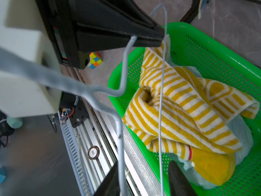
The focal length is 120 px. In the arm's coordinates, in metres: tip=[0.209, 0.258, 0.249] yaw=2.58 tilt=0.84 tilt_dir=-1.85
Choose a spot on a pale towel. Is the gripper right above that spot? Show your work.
Pale towel: at (240, 125)
Spot straight below the gripper: (168, 154)
Gap right in the image ≈ 0.157 m
Gap up in the image ≈ 0.058 m
Image right, in the arm's axes = (cos(yaw), sin(yaw)) = (cos(2.58), sin(2.58)) = (-0.846, 0.533)
Image up, in the arm's axes = (-sin(yaw), cos(yaw)) = (-0.533, -0.846)
Move = gap right × image right + gap up × image up = 0.157 × (-0.846, 0.533) + 0.058 × (-0.533, -0.846) = (-0.164, 0.035) m
New position = tip + move = (0.209, 0.258) + (-0.164, 0.035) = (0.045, 0.293) m
Distance to move = √((-0.164)² + 0.035²) = 0.168 m
Lined up (within 0.02 m)? 0.168 ≥ 0.02, so no
